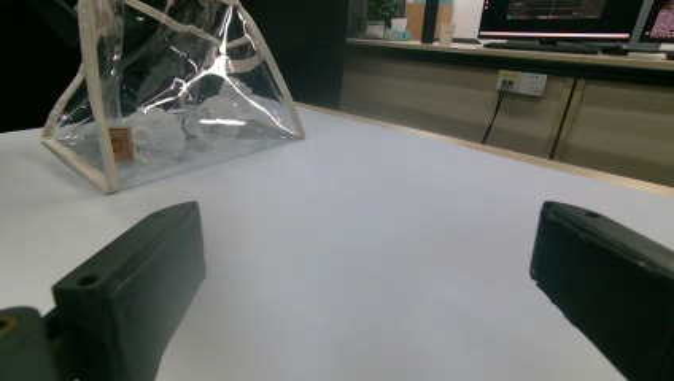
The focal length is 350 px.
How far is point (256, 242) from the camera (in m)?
0.26
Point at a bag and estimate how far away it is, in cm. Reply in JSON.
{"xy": [167, 96], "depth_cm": 36.2}
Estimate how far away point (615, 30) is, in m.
1.48
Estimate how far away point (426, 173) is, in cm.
37.9
